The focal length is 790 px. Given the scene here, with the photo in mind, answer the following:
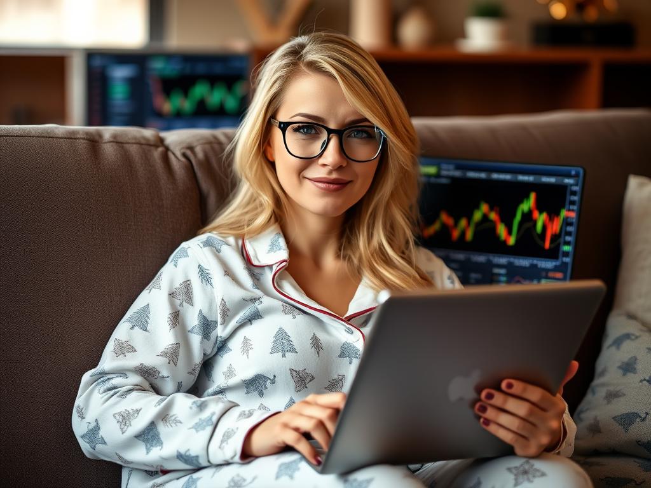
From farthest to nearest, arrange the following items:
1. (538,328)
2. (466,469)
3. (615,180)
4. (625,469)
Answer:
(615,180) > (625,469) > (466,469) > (538,328)

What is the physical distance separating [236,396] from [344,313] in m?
0.24

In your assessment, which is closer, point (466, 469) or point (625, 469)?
point (466, 469)

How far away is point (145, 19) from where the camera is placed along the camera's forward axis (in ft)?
11.6

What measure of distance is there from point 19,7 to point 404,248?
2.60 m

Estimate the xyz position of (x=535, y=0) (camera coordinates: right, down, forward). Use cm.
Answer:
(98, -113, 366)

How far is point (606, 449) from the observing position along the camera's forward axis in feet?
4.74

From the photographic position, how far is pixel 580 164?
1861 mm

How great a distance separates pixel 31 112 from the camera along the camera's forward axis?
11.2 feet

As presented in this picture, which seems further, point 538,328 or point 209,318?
point 209,318

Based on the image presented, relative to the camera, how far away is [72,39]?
349 centimetres

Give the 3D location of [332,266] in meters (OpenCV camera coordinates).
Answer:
(0.01, 0.04, 1.46)

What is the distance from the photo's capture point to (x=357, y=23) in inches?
134

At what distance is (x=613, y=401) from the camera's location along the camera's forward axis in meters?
1.48

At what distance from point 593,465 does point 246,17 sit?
2669 mm

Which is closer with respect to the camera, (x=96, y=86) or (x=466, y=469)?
(x=466, y=469)

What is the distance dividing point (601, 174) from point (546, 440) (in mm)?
943

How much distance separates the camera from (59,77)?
3.44 metres

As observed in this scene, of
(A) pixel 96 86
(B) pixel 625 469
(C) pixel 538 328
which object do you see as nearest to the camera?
(C) pixel 538 328

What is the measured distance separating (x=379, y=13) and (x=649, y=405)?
2.31 metres

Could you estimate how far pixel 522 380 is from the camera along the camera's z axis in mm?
1040

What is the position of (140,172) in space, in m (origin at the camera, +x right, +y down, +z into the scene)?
(-0.34, -0.13, 1.42)

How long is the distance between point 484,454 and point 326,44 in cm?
74
